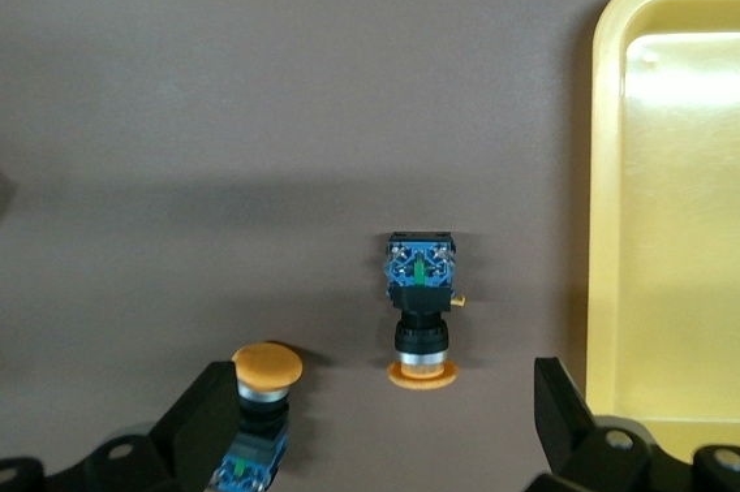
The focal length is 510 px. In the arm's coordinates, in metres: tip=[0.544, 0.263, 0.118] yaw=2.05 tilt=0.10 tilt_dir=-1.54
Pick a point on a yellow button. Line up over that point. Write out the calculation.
Yellow button: at (424, 307)
Spot straight below the gripper: (413, 288)
Gap right in the picture: about 0.005 m
Gap up in the picture: about -0.009 m
Picture right, in the arm's axes = (cos(yaw), sin(yaw)) = (cos(2.05), sin(2.05)) = (-0.461, 0.887)
Picture up, in the arm's axes = (-sin(yaw), cos(yaw)) = (-0.887, -0.461)
Move = gap right * picture right + gap up * picture up = 0.005 * (-0.461, 0.887) + (-0.009) * (-0.887, -0.461) = (0.006, 0.009) m
New position = tip + move = (0.544, 0.263) + (0.006, 0.009) = (0.550, 0.272) m
Length of the move = sqrt(0.006^2 + 0.009^2) = 0.011 m
Already lined up (within 0.02 m)? 0.011 < 0.02, so yes
